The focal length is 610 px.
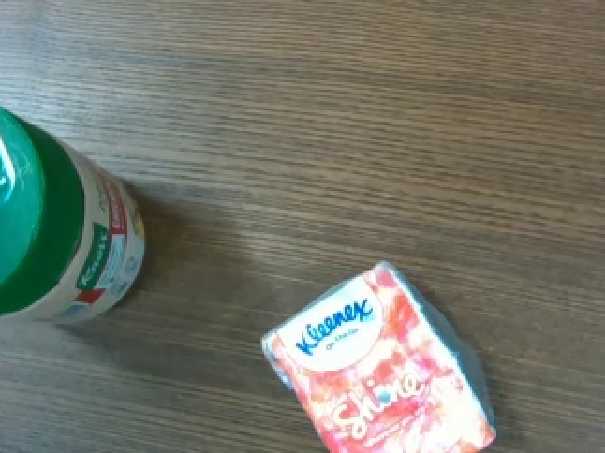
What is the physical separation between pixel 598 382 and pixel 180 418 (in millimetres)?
161

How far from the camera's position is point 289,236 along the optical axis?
0.247 meters

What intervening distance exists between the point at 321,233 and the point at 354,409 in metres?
0.073

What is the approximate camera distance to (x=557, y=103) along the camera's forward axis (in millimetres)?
245

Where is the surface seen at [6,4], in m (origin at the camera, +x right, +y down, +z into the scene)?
(-0.136, -0.101, 0.280)

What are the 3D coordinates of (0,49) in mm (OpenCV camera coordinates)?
(-137, -80, 277)

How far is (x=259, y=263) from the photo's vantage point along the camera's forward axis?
9.69 inches

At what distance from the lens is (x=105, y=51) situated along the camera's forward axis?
0.271 metres

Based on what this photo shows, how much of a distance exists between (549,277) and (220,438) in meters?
0.143

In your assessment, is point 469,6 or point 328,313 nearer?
point 328,313

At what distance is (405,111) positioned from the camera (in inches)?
9.89

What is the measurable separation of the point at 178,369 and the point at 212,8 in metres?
0.155

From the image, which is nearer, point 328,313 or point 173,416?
point 328,313

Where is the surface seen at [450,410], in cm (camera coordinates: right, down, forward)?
(5.0, 6.2, 20.2)

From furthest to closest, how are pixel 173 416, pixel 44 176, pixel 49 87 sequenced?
pixel 49 87, pixel 173 416, pixel 44 176

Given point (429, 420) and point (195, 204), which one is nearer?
point (429, 420)

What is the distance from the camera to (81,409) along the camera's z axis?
24.3cm

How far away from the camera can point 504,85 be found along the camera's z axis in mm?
249

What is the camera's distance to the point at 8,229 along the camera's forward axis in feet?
0.561

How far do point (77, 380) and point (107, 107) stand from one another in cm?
11.7

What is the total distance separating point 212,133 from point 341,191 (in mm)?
60

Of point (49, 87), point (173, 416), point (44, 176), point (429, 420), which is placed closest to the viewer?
point (44, 176)

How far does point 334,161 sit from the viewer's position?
0.251 metres
